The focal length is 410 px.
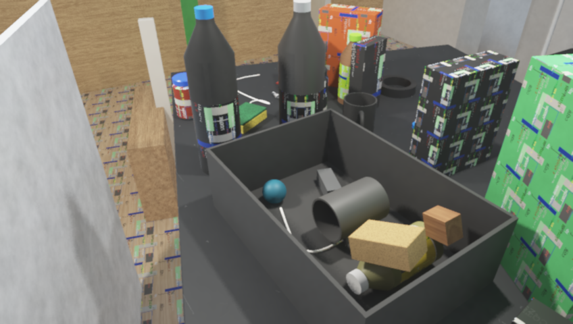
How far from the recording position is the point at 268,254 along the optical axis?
0.569 metres

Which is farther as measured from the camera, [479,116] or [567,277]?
[479,116]

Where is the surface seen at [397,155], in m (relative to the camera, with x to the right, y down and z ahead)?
(0.180, -0.010, 0.657)

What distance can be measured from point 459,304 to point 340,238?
179 millimetres

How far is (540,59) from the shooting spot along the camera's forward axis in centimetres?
49.7

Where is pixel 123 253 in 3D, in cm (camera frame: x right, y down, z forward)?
(-60.3, 33.9, 150.0)

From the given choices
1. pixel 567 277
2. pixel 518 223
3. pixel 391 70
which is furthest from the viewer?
pixel 391 70

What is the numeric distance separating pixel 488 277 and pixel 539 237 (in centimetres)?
8.7

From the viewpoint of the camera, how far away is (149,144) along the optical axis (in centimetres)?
187.6

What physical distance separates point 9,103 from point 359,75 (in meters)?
0.716

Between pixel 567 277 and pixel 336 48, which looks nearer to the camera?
pixel 567 277

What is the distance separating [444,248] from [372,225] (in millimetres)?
165

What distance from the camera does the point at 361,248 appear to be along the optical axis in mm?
518

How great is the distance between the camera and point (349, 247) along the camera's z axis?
609 mm

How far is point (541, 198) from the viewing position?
1.673ft

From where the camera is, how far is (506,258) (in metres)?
0.591

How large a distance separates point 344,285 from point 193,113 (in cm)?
40.4

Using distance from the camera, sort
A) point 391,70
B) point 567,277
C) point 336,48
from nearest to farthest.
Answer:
point 567,277 → point 336,48 → point 391,70

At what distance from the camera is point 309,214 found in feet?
2.294

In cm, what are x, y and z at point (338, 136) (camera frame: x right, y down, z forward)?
(9.9, -4.9, 77.9)

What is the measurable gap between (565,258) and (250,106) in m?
0.709

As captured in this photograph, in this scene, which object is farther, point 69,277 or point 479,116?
point 69,277

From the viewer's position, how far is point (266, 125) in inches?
38.30
